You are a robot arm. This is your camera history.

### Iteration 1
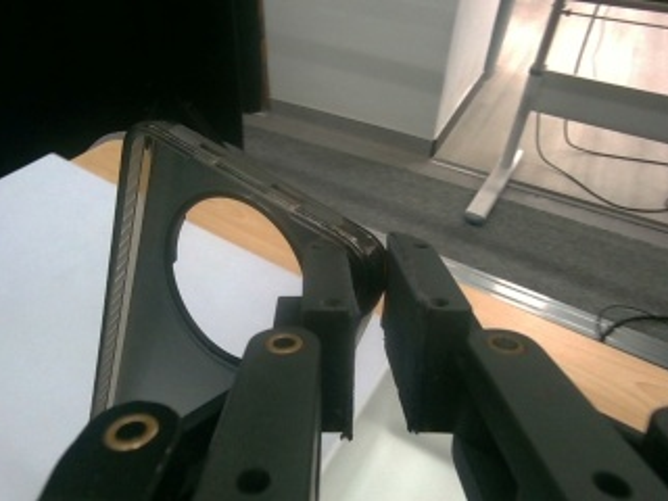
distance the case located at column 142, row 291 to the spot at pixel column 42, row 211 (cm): 48
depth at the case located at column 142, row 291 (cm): 14
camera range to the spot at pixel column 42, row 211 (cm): 52
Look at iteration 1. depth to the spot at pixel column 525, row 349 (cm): 7

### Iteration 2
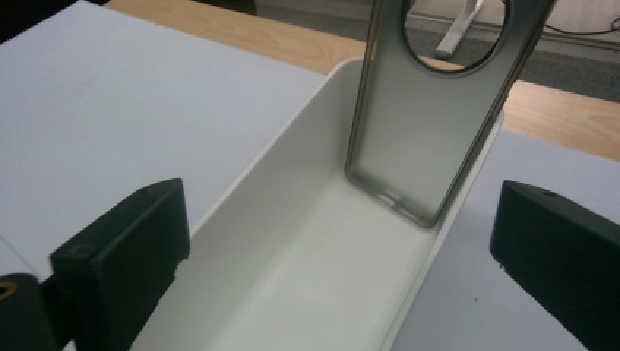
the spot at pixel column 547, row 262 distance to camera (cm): 8
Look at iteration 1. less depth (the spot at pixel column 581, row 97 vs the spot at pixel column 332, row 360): spot at pixel column 332, row 360
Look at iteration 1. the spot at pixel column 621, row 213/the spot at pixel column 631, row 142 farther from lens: spot at pixel column 631, row 142
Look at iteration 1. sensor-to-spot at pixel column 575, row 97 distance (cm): 147
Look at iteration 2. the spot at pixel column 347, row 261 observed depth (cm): 22
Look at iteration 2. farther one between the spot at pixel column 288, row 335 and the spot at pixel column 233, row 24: spot at pixel column 233, row 24
